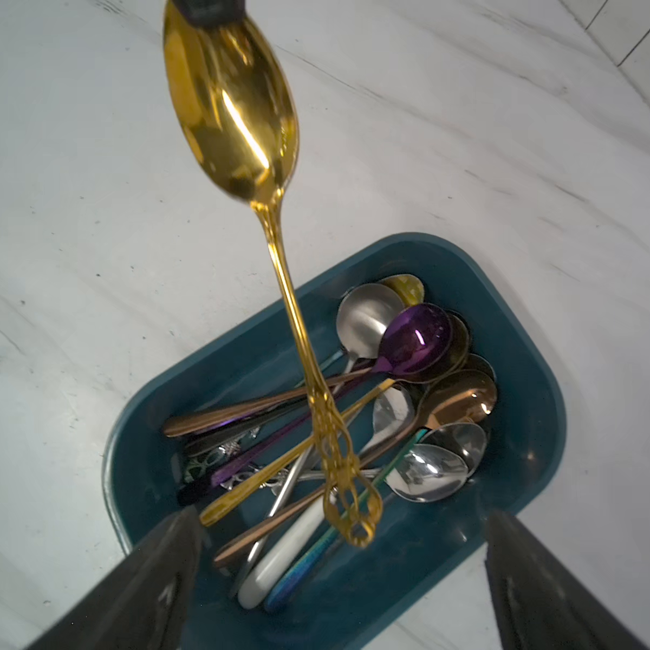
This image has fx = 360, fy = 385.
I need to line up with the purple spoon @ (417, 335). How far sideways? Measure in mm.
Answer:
Right 50 millimetres.
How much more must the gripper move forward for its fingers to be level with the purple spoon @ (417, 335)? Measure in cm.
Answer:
15.3 centimetres.
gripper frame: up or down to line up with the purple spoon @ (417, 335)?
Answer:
Down.
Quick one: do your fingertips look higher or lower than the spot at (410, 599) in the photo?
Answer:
Higher.
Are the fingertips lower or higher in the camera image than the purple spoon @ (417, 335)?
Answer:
Lower.
